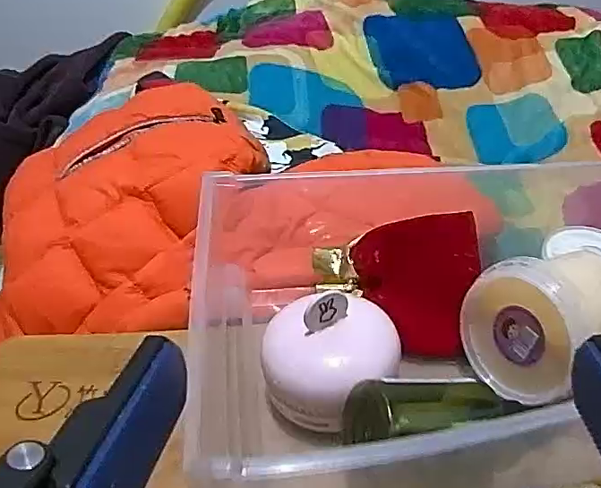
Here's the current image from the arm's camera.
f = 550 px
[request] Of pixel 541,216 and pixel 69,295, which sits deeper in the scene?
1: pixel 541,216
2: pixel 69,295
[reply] 2
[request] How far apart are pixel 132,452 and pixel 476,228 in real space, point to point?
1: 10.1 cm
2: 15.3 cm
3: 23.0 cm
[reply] 3
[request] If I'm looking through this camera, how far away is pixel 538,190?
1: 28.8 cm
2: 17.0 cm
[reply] 1
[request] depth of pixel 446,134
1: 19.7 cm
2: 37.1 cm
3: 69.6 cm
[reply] 3
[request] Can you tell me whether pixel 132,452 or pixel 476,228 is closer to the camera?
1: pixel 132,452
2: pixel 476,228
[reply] 1
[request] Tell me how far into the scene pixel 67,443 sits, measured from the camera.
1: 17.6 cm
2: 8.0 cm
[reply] 2
